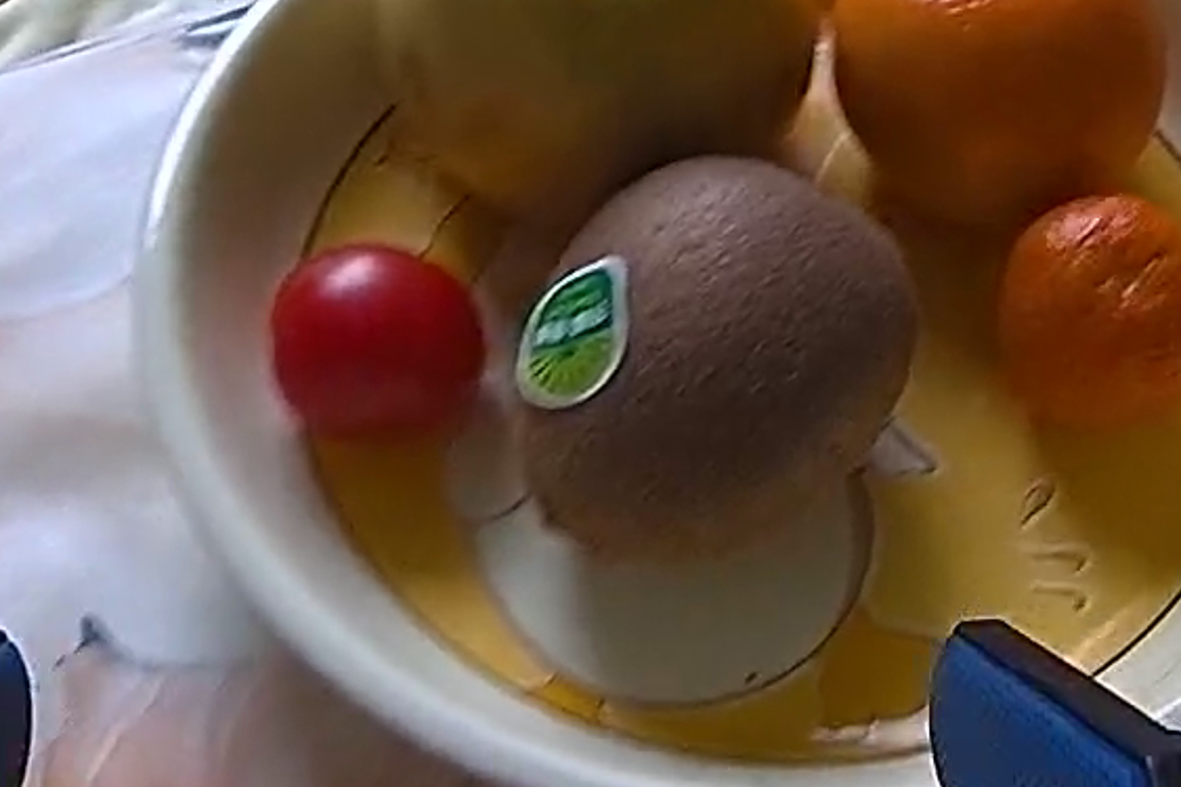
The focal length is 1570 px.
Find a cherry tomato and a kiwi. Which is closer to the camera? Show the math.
Cherry tomato: at (374, 338), depth ≈ 22.6 cm
Kiwi: at (747, 355), depth ≈ 20.1 cm
Depths: 20.1 < 22.6
Closer to the camera: kiwi
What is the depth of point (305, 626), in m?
0.193
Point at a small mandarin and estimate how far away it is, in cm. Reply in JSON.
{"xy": [1106, 305], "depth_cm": 21.3}
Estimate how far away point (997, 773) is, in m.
0.122
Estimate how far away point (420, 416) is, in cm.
22.9
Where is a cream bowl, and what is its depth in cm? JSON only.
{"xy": [248, 504], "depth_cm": 20.6}
